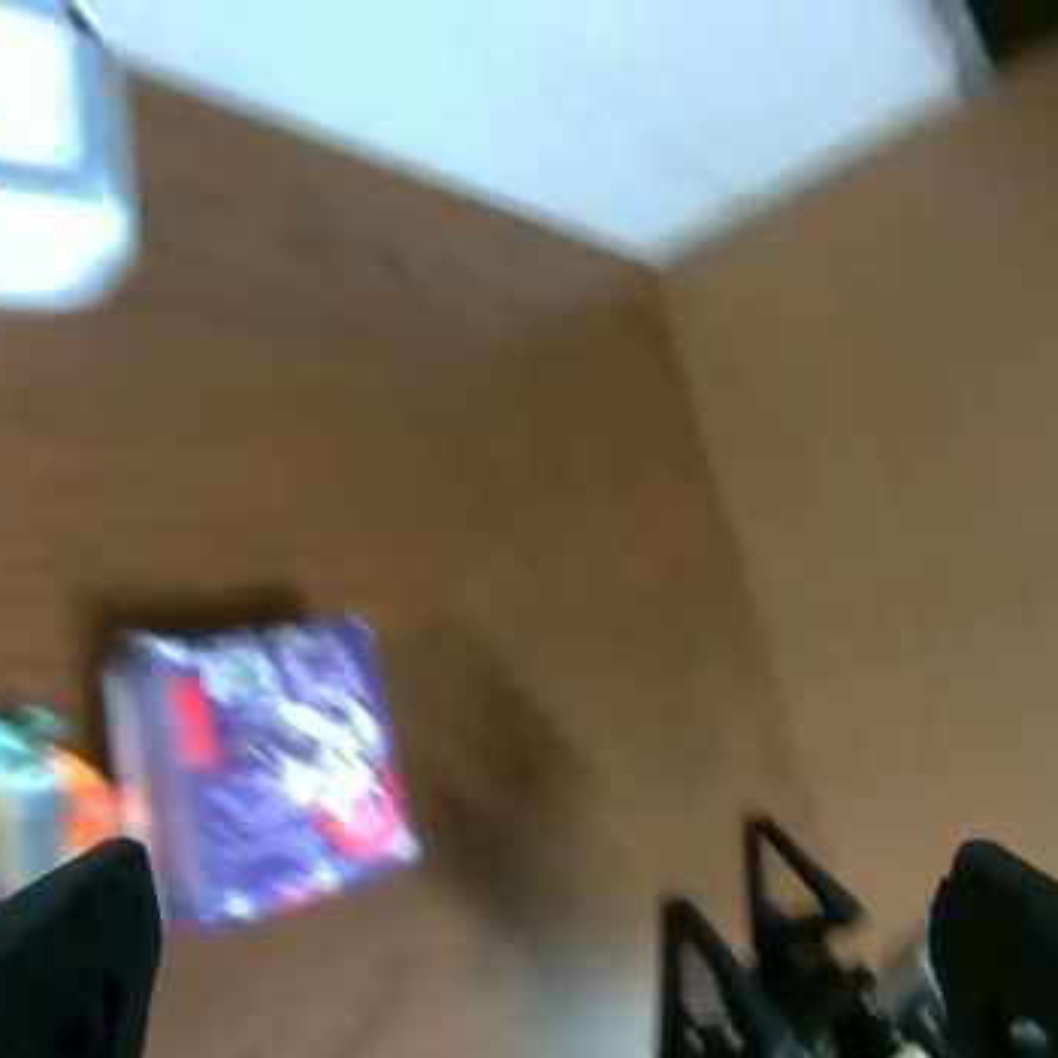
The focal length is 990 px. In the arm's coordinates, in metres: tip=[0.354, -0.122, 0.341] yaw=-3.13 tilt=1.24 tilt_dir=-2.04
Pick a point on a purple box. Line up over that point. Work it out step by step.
Purple box: at (252, 745)
Spot straight below the gripper: left of the picture
Gap right in the picture ≈ 0.175 m
Gap up in the picture ≈ 0.125 m
Picture right, in the arm's axes = (cos(yaw), sin(yaw)) = (cos(-3.13), sin(-3.13)) = (-1.000, -0.012)
Picture up, in the arm's axes = (-sin(yaw), cos(yaw)) = (0.012, -1.000)
Move = gap right * picture right + gap up * picture up = 0.175 * (-1.000, -0.012) + 0.125 * (0.012, -1.000) = (-0.173, -0.127) m
New position = tip + move = (0.354, -0.122) + (-0.173, -0.127) = (0.181, -0.249) m
Length of the move = sqrt((-0.173)^2 + (-0.127)^2) = 0.215 m
Lined up already (within 0.02 m)? 0.215 >= 0.02, so no
